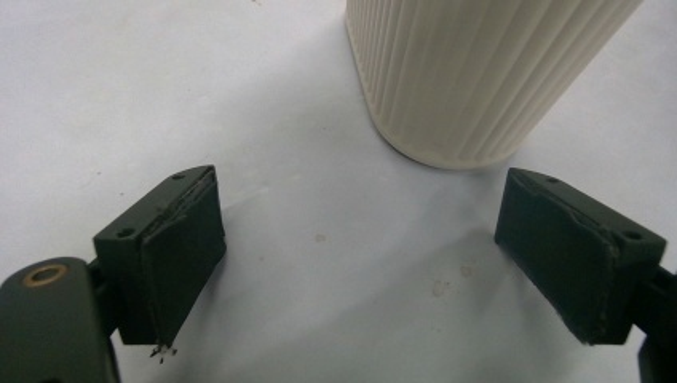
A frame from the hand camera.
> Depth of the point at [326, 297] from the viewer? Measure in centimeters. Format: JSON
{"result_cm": 9.8}
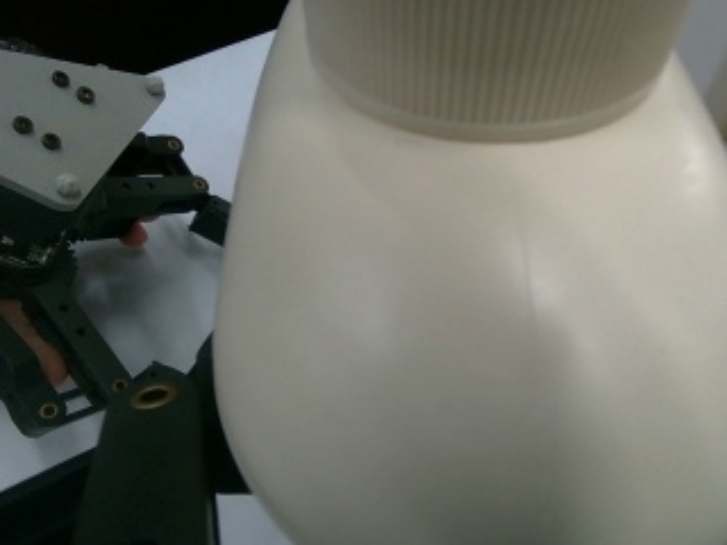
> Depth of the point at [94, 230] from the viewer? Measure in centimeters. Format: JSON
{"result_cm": 20.7}
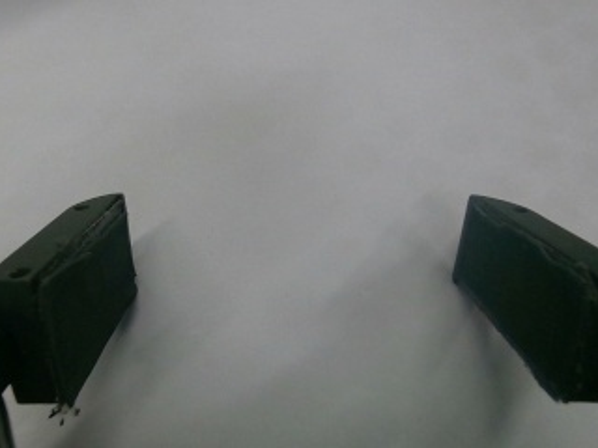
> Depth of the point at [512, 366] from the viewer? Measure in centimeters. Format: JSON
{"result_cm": 9.3}
